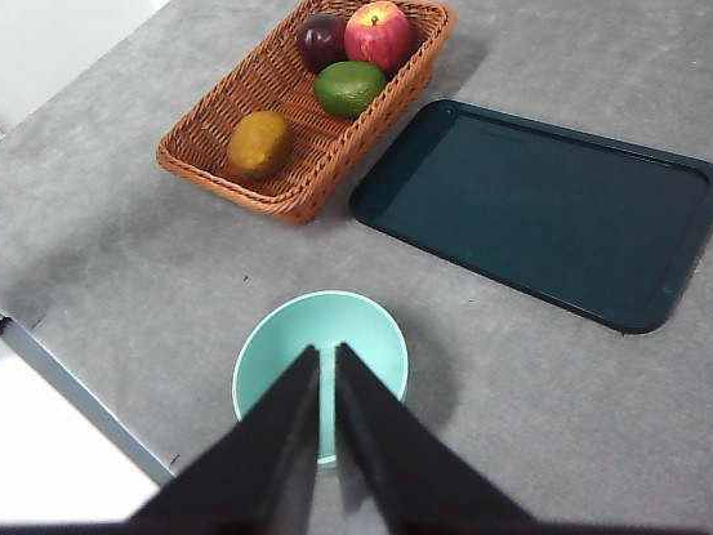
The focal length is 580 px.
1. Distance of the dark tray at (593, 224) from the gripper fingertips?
About 38.3 centimetres
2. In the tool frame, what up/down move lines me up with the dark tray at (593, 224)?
9.0 centimetres down
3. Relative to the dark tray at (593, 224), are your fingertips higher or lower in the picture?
Lower
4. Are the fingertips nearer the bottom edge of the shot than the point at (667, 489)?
No
